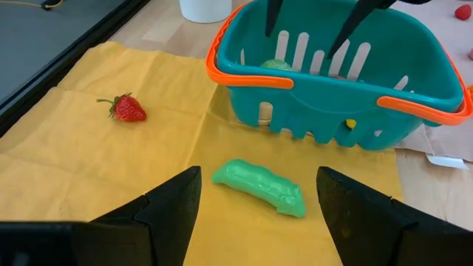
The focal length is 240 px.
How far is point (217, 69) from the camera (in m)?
0.210
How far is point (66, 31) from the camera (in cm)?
188.9
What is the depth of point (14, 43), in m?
1.779
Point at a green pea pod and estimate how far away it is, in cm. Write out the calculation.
Location: (259, 187)
Edges: (221, 166), (305, 205)
Span in the image = sqrt((305 - 221)^2 + (205 - 166)^2) = 93 px
Physical span: about 8.3 cm
Distance = focal length * physical span / span in the image = 240 * 8.3 / 93 = 21.4 cm
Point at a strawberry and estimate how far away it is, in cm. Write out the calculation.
Location: (127, 110)
Edges: (119, 96), (124, 121)
Span in the image = sqrt((124 - 119)^2 + (121 - 96)^2) = 25 px
Physical span: about 2.9 cm
Distance = focal length * physical span / span in the image = 240 * 2.9 / 25 = 27.8 cm
